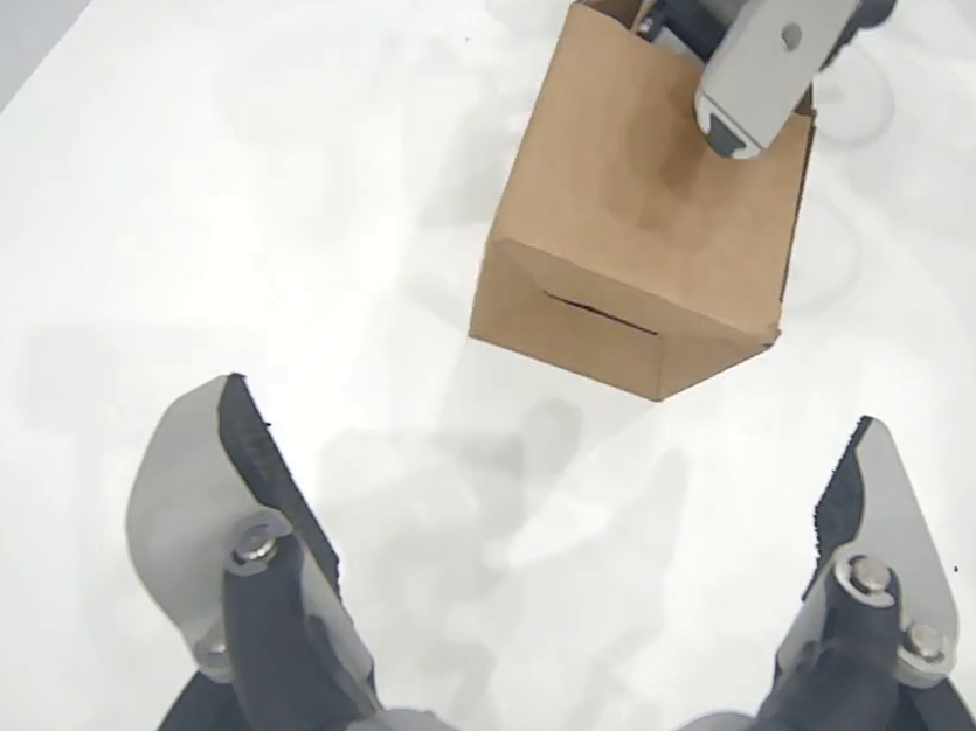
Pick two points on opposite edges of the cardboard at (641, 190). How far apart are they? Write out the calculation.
Physical span ≈ 7.9 cm
Edge pixels: (520, 148), (791, 243)
Span in the image = √((791 - 520)² + (243 - 148)²) = 287 px
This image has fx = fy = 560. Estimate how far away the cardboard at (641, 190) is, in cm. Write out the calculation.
Depth = focal length · physical span / span in the image = 560 · 7.9 / 287 = 15.4 cm
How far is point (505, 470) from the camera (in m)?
0.203
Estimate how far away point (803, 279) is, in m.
0.259
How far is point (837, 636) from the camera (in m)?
0.073
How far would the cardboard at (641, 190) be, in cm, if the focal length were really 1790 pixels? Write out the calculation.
Depth = focal length · physical span / span in the image = 1790 · 7.9 / 287 = 49.3 cm
